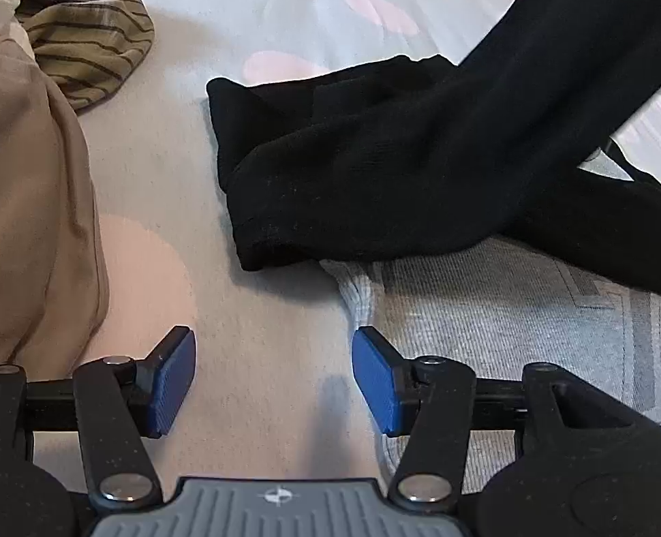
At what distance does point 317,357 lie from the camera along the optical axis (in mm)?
183

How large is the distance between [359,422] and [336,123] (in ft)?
0.457

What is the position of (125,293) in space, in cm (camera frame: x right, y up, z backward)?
(-7.1, -1.0, -16.8)

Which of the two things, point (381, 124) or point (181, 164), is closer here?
point (181, 164)

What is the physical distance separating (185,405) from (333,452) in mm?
51

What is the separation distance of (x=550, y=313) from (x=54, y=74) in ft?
0.889

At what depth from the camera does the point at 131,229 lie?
18.4 centimetres

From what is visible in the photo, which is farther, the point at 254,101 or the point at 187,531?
the point at 254,101

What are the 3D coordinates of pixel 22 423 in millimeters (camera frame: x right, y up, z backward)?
(-53, -29, -75)

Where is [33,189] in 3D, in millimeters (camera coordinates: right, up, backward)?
(-98, 25, -146)

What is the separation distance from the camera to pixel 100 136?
206 mm

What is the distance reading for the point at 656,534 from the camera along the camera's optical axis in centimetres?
4.9

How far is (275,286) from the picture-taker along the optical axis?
0.638ft

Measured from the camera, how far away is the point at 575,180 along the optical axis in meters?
0.314

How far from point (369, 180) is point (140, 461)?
17.3 centimetres

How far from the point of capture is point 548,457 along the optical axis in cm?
6.9

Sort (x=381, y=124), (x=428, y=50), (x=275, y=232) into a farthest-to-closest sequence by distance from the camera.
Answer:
(x=428, y=50)
(x=381, y=124)
(x=275, y=232)

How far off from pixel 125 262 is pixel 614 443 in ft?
0.534

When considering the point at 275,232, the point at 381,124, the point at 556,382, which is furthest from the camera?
the point at 381,124

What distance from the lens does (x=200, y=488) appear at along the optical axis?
63mm

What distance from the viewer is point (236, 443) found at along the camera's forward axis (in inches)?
6.00

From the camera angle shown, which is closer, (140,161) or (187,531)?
(187,531)

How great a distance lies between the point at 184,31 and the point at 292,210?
0.535 ft
